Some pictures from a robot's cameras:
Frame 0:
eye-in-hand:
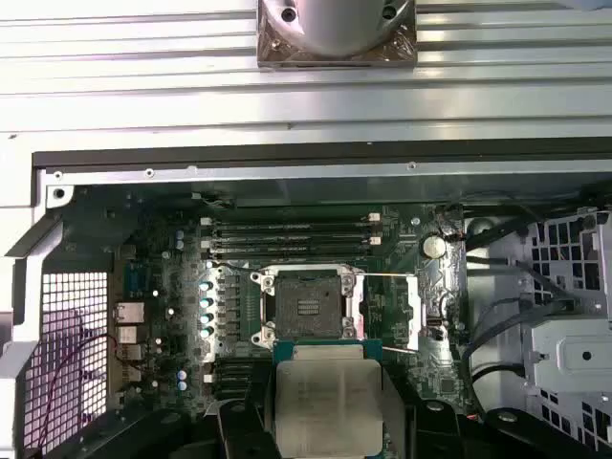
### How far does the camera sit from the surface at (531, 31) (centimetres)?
37.2 centimeters

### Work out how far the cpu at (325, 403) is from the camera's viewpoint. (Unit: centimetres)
15.2 centimeters

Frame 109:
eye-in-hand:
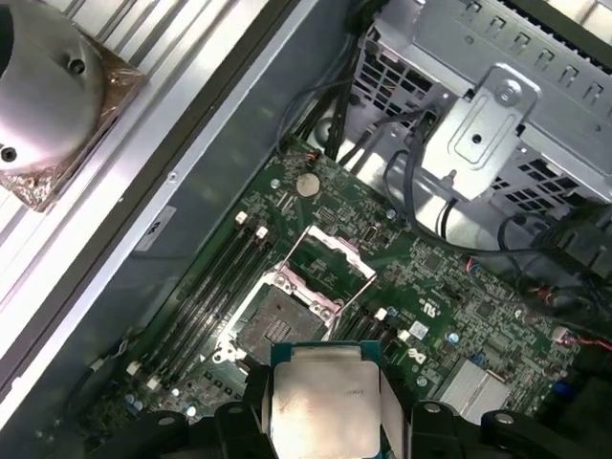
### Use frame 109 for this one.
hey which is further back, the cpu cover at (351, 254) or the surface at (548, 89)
the cpu cover at (351, 254)

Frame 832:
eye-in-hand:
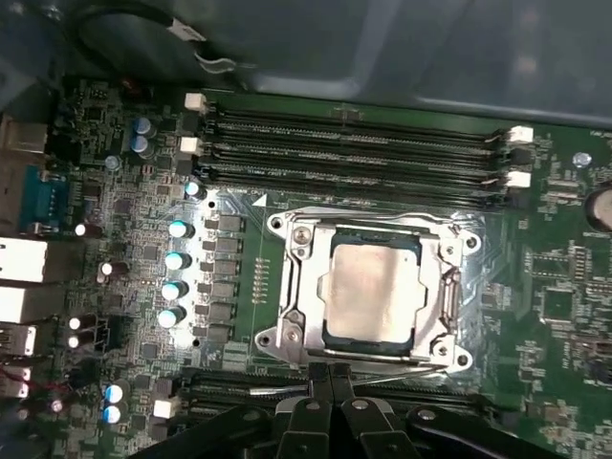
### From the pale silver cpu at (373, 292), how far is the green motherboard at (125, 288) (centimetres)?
11.6 centimeters

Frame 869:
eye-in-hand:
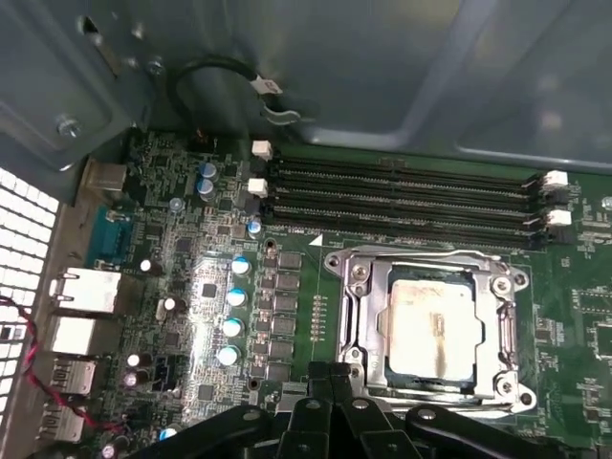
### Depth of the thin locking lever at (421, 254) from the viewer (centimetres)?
18.8 centimeters

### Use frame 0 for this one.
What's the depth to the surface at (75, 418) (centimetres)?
26.3 centimeters

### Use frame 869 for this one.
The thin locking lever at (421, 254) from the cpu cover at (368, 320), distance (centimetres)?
4.3 centimeters

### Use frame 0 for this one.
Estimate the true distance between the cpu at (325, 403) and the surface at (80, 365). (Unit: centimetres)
20.9 centimeters

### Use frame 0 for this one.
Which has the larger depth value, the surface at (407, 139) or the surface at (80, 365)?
the surface at (407, 139)

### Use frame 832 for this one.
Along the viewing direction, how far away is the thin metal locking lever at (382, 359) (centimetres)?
17.3 centimeters

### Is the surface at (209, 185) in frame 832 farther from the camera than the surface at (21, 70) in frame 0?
nope

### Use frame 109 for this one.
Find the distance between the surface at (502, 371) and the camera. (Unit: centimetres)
31.2 centimeters

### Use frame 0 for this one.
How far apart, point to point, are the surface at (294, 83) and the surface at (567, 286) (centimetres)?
30.3 centimeters

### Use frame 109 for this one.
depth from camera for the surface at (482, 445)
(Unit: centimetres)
10.2 centimeters

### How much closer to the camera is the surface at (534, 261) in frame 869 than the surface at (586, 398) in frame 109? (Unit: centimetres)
9.8 centimeters

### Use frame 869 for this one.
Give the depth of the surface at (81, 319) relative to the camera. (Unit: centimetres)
15.1 centimeters

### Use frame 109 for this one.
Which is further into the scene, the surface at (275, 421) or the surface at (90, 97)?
the surface at (90, 97)

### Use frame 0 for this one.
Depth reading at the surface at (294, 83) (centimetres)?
38.1 centimeters

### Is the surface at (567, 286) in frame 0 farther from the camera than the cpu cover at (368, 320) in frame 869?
yep

